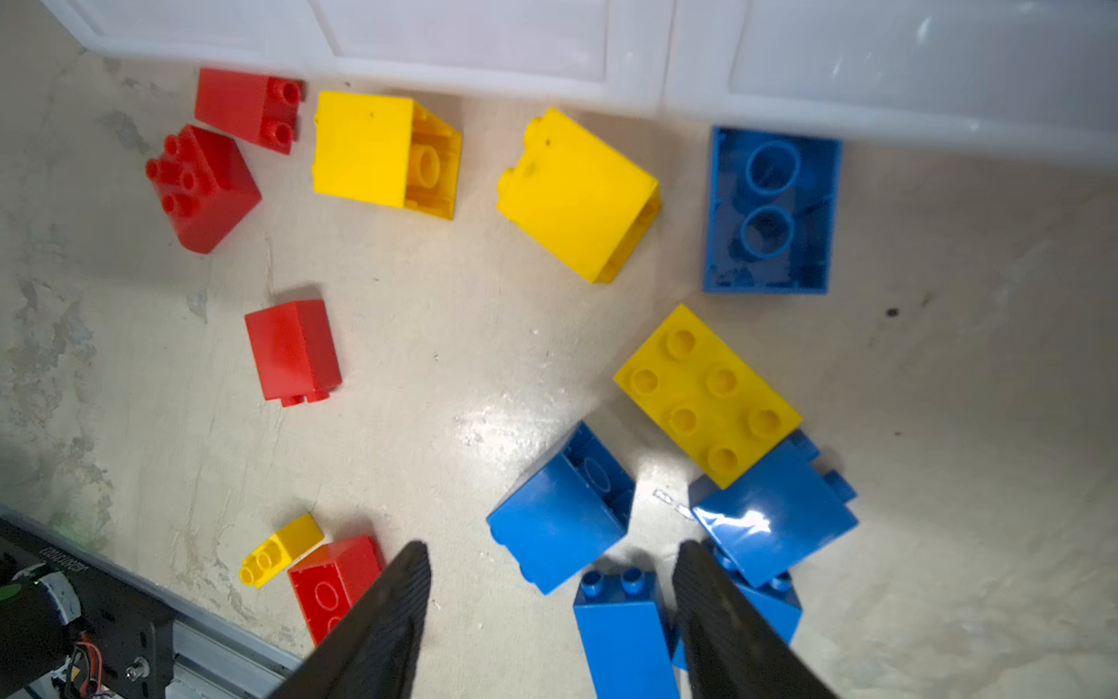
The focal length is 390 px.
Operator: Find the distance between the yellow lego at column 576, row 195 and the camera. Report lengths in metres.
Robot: About 0.115 metres from the camera.
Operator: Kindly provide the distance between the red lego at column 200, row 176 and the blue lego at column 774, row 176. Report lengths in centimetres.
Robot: My estimate is 22.8 centimetres.
